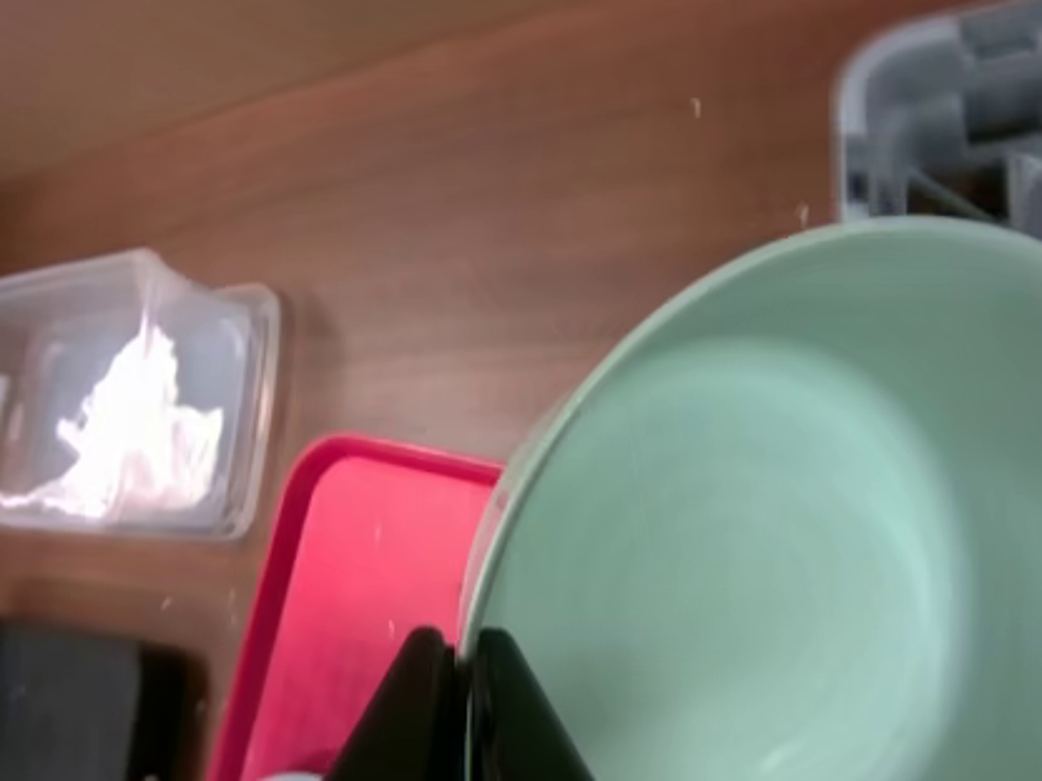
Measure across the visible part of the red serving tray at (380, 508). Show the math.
Real size ≈ 20.1 cm
Opposite edges: (311, 770), (401, 445)
Size in the image = √((401 - 311)² + (770 - 445)²) = 337 px
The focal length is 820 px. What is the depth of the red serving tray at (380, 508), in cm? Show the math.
Depth = focal length × real size / size in the image = 820 × 20.1 / 337 = 48.9 cm
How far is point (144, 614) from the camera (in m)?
0.598
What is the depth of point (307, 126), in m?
0.639
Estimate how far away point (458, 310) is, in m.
0.517
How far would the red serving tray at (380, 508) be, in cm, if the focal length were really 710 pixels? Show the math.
Depth = focal length × real size / size in the image = 710 × 20.1 / 337 = 42.3 cm
